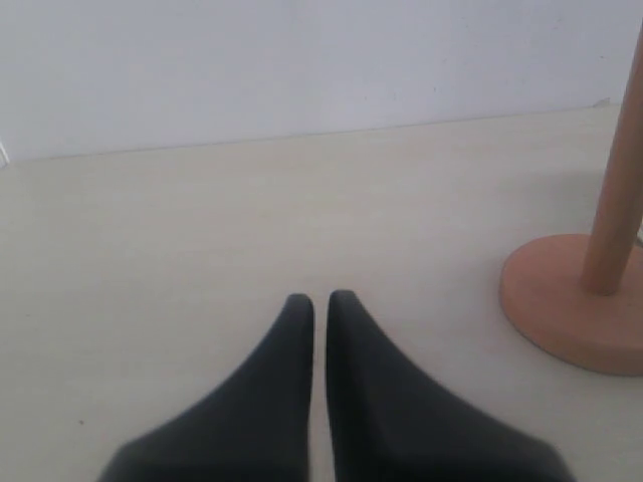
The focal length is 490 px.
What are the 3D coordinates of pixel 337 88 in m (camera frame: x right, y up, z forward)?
(0.022, 0.167, 0.635)

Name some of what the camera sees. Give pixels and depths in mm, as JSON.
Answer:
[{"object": "holder", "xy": [578, 301], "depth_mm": 332}]

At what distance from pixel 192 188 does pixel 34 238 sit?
167 mm

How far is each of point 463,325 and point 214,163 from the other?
1.275 feet

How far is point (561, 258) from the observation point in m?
0.370

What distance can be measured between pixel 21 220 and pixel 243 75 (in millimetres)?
304

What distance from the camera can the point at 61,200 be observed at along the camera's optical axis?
0.578 metres

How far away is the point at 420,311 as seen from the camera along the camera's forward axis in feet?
1.206

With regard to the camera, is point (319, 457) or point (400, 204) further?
point (400, 204)

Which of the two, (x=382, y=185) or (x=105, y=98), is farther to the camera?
(x=105, y=98)

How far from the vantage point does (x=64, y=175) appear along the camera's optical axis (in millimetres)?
637

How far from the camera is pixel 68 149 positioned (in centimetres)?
68.2

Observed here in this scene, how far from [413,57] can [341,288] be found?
1.144ft

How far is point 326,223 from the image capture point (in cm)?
48.1

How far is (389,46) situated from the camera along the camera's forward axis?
23.85 inches

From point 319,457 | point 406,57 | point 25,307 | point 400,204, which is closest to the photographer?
point 319,457

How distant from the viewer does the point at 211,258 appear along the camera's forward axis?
0.451 metres

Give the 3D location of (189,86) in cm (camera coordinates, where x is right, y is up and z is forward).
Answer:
(-16.6, 16.8, 63.3)
